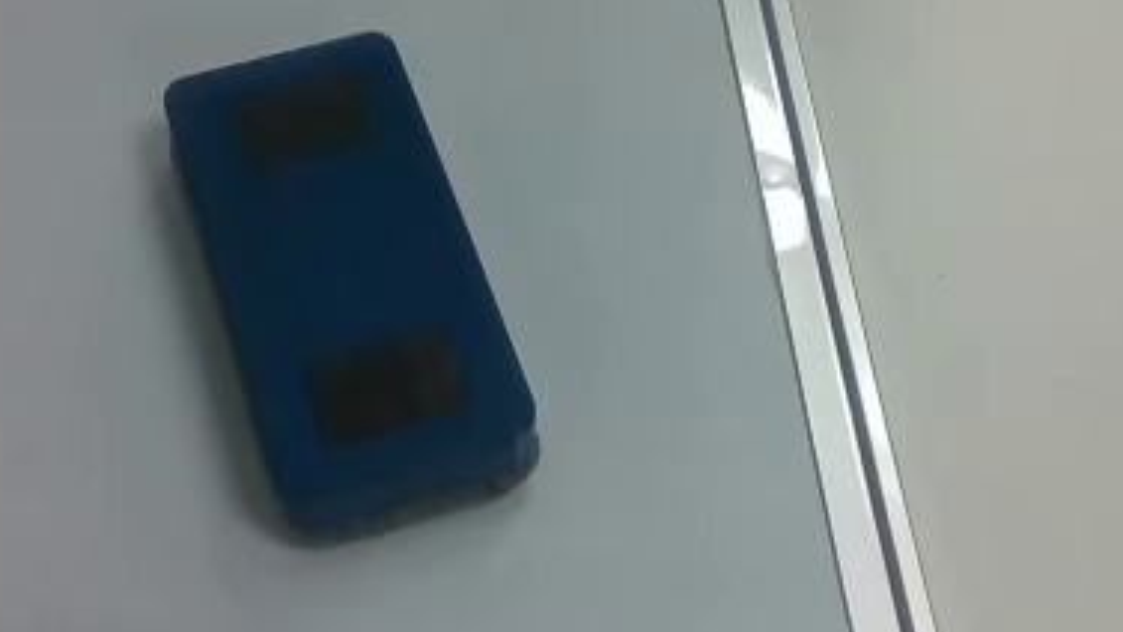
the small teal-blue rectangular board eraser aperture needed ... 5 cm
